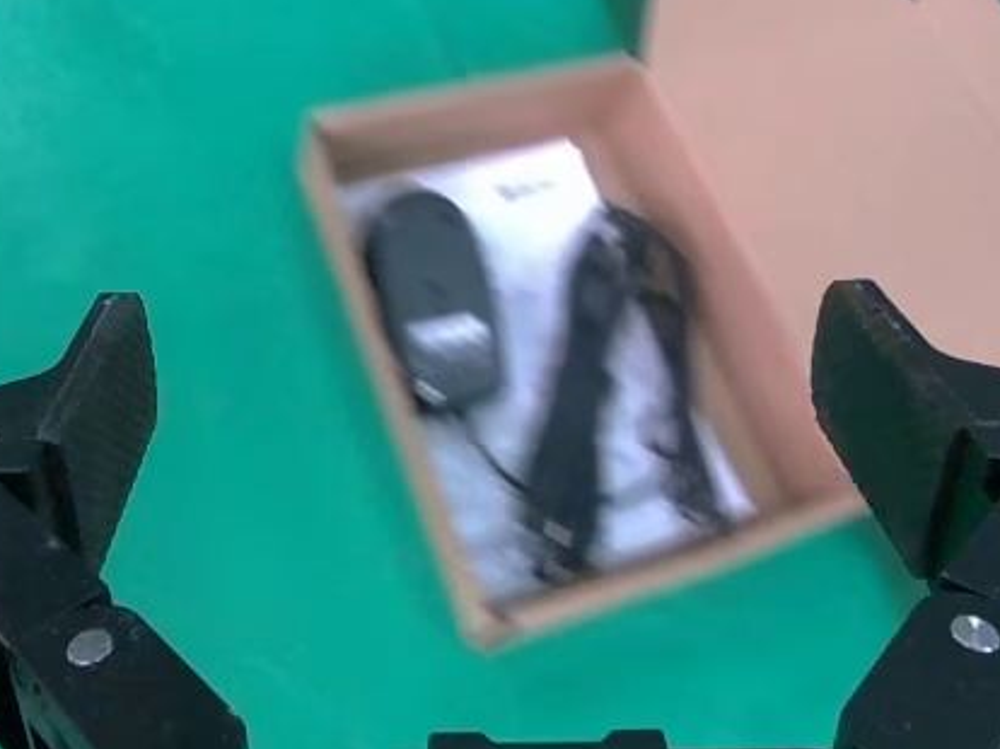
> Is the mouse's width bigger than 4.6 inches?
no
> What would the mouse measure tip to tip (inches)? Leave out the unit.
4.1
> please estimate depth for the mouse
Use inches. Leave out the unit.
19.3
